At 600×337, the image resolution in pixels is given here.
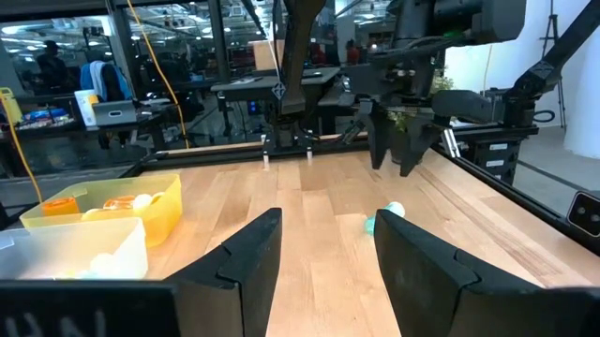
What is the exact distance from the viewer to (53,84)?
3.12 metres

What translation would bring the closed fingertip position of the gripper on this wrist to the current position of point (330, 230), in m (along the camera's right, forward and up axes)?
(0.032, 0.348, -0.071)

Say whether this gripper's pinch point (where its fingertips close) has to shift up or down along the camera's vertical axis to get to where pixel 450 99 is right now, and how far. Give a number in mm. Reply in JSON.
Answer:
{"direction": "up", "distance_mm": 94}

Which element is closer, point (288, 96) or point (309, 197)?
point (309, 197)

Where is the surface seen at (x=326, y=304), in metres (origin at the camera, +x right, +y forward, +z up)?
(0.025, 0.321, -0.142)

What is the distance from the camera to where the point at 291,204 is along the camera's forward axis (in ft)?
1.80

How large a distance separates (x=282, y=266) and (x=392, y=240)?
1.049 ft

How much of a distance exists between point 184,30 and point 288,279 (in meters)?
3.42

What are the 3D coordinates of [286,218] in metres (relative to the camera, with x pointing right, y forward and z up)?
(-0.027, 0.502, -0.078)

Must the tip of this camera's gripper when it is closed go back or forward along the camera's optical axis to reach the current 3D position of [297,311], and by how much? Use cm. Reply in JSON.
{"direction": "forward", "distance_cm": 20.6}

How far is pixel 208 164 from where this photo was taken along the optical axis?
797mm

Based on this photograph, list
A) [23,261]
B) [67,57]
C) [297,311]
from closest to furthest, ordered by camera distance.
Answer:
[297,311] < [23,261] < [67,57]

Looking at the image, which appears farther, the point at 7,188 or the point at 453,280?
the point at 7,188

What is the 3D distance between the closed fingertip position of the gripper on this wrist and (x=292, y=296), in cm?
25.7

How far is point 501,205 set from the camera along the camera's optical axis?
489 mm

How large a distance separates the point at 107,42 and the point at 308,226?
354.9 centimetres

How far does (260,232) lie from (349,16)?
3.31m

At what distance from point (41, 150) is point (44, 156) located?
0.07 metres

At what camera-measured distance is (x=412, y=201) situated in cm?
52.2

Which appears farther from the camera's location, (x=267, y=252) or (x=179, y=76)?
(x=179, y=76)

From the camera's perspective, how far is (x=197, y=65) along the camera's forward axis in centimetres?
320.6

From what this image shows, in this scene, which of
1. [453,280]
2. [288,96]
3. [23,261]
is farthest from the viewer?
[288,96]

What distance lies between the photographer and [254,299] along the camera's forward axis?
0.218 ft

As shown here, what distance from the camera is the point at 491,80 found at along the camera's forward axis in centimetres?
324.7

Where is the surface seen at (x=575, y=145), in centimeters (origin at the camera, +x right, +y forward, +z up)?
(257.4, 283.6, 24.3)

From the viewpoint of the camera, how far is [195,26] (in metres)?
3.13

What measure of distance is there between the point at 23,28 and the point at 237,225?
12.917ft
